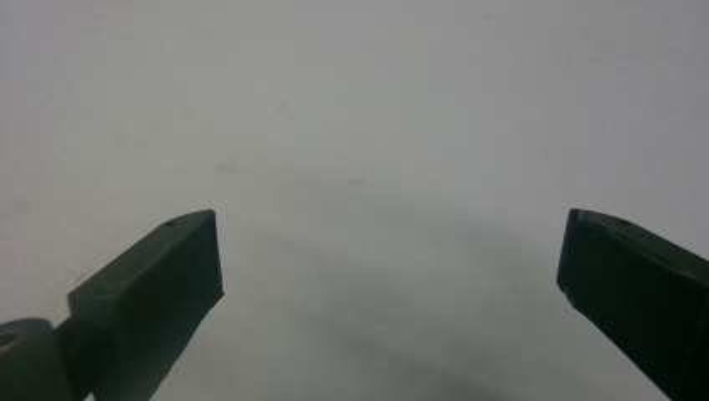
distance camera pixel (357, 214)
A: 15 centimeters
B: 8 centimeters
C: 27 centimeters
A
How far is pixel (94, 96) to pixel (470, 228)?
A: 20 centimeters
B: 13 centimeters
A
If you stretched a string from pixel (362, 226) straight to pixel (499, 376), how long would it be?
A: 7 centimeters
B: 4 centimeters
A
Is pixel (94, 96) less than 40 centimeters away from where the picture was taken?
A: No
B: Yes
B
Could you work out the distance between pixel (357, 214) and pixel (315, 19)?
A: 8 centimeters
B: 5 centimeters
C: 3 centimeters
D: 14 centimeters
D
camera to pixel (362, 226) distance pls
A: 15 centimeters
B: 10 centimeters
A
